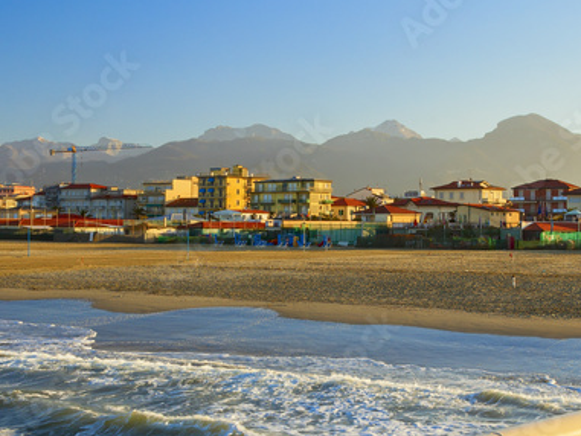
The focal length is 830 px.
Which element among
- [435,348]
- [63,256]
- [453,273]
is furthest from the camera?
[63,256]

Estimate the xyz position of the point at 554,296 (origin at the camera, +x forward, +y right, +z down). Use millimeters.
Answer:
(23216, 7559, 2262)

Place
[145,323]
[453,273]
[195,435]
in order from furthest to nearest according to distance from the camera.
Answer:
[453,273] → [145,323] → [195,435]

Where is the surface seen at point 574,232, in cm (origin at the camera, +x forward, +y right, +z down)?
(6408, 2251, 119)

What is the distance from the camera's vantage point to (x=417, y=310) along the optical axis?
69.2ft

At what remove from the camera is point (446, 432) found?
8.56 metres

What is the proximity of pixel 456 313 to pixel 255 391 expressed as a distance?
10.1 metres

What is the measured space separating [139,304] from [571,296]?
39.8ft

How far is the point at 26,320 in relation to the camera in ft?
67.5

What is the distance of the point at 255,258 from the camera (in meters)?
46.6

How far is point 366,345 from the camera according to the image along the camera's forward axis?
15.4 m

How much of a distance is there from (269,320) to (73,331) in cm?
424

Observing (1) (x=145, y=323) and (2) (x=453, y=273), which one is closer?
(1) (x=145, y=323)

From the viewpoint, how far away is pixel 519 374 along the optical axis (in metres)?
11.9

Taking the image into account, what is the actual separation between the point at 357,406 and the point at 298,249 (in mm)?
52706

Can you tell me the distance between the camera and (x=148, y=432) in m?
9.24

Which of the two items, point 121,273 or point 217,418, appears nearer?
point 217,418

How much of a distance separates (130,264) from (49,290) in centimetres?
1346

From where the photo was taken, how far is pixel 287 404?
1034 cm

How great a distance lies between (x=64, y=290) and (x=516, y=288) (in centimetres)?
1476

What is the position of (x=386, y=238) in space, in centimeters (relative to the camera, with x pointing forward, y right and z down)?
(6771, 796, 171)

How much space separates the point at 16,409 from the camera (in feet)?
34.5

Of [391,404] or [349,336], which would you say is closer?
[391,404]
